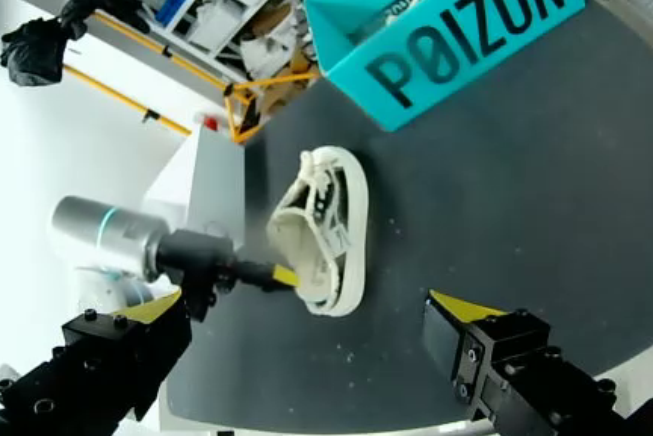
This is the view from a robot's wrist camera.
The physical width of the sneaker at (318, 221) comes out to 5.3 inches.
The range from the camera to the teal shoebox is 14.3 inches.
